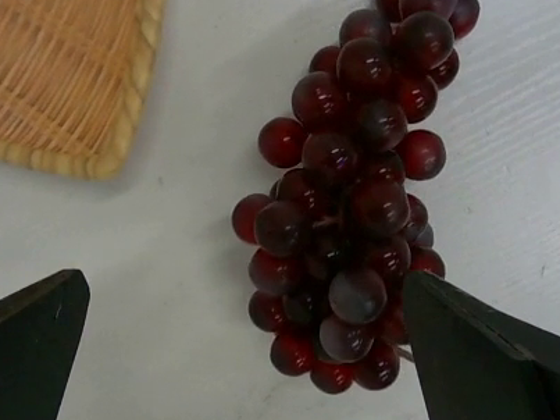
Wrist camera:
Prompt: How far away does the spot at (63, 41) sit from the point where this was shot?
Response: 23.3 centimetres

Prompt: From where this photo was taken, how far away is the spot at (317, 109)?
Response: 19.5 centimetres

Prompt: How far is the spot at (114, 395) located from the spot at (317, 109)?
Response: 19.2 centimetres

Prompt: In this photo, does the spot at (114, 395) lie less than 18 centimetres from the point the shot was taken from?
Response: No

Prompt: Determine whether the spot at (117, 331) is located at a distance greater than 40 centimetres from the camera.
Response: No

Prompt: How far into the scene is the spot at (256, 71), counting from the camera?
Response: 24.5 centimetres

